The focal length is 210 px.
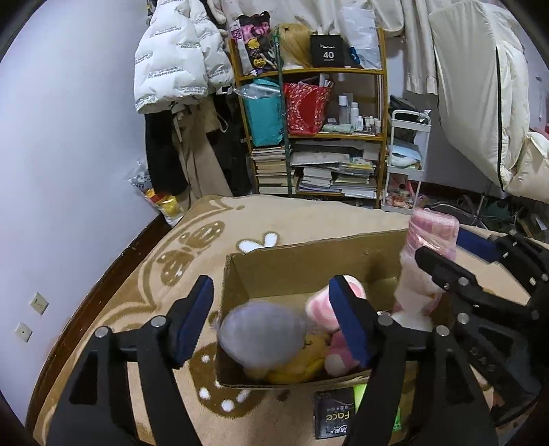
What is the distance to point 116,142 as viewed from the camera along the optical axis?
0.829 m

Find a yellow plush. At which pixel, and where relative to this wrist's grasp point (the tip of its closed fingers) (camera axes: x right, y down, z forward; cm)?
[309,357], offset (3.7, 9.5, 4.4)

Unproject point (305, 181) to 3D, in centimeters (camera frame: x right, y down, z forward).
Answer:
(18.0, -22.4, 109.8)

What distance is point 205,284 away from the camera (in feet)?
0.327

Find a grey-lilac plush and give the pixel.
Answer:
(261, 335)

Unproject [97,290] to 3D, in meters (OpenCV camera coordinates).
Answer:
(-0.938, 0.360, 0.811)

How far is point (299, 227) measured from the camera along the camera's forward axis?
1.436 ft

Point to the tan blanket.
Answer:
(309, 213)

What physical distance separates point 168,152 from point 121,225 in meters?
0.499

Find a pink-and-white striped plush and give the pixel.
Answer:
[321,305]

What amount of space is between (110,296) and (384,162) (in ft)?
5.291

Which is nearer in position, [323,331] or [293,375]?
[293,375]

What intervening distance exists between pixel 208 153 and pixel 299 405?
1065mm

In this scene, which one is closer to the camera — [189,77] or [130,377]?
[130,377]

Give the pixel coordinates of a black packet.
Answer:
[333,415]

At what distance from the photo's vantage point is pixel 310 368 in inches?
6.45

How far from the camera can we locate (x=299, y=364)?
16.8 centimetres

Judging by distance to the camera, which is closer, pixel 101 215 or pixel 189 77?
pixel 189 77

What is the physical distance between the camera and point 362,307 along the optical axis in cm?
8.4

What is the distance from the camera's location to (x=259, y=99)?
0.812 m

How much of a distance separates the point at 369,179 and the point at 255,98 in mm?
703

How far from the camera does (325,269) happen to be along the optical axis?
26.1 cm
